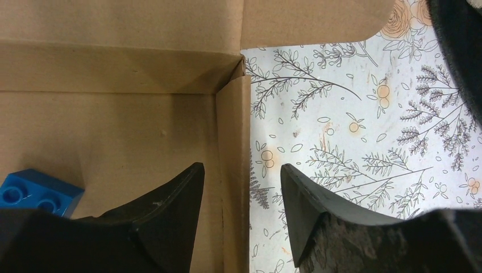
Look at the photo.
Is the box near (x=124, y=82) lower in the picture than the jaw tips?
No
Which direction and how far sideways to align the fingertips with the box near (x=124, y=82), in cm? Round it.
Left 6 cm
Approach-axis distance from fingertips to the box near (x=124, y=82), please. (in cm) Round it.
3 cm
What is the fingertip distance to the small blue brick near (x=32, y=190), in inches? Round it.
4 in
